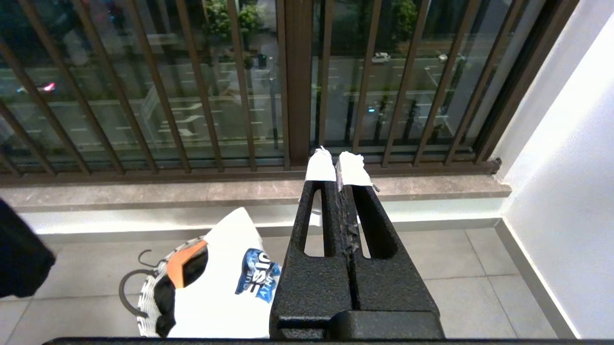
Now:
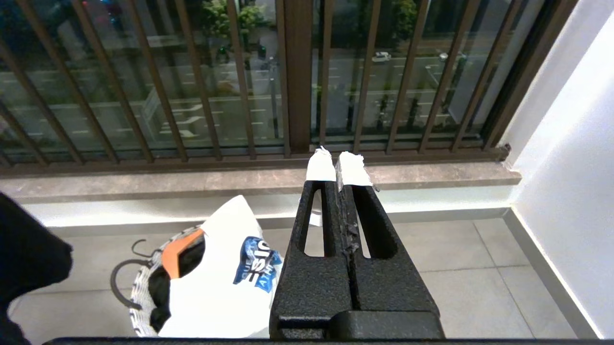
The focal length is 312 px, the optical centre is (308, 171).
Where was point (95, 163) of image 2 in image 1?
[101, 173]
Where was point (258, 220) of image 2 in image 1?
[258, 229]
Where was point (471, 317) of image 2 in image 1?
[461, 325]
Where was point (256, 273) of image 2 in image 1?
[257, 284]
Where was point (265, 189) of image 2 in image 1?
[265, 199]
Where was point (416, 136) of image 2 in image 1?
[411, 149]
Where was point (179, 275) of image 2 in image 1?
[183, 284]
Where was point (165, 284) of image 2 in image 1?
[170, 293]
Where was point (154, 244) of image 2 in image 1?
[159, 254]
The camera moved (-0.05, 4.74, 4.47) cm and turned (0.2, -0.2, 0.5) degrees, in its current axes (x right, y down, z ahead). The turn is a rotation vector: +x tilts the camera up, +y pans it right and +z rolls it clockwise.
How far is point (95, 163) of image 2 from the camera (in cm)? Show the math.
Match in image 1: (101, 173)
Lens distortion: small
Without the rotation = (101, 173) rotated by (-0.2, 0.2, -0.5) degrees = (103, 176)
Parallax in y = 176 − 163 = 13 px
Pixels from centre = 176 − 171 = 5 px
Depth = (focal length × move down − pixels from centre × move ahead) / parallax = (312 × 4.74 − 5 × 4.47) / 13 = (1478.88 − 22.35) / 13 = 1456.53 / 13 = 112.0 cm
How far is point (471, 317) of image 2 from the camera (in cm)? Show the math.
Match in image 1: (461, 325)
Lens distortion: small
Without the rotation = (461, 325) rotated by (-0.2, 0.2, -0.5) degrees = (464, 325)
Parallax in y = 325 − 317 = 8 px, too small to triangulate
Depth ≈ 103.5 cm
